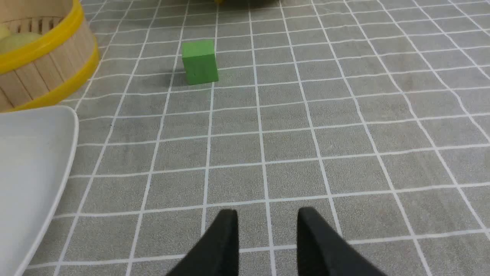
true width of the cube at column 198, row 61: 1.4 inches
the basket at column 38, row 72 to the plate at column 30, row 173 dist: 4.7 inches
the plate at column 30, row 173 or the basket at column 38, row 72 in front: the plate
